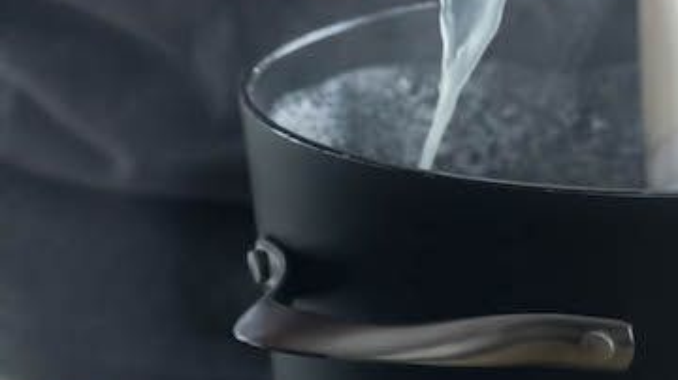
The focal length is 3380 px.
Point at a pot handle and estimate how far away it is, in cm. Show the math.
Location: (432, 337)
Edge pixels: (242, 316), (633, 352)
Apparent size = √((633 − 242)² + (352 − 316)²) = 393 px
Real size ≈ 11.9 cm
Distance from the camera = focal length × real size / apparent size = 3380 × 11.9 / 393 = 102.3 cm
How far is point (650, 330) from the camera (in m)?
1.026
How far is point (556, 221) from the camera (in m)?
1.019
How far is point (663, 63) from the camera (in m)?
1.167
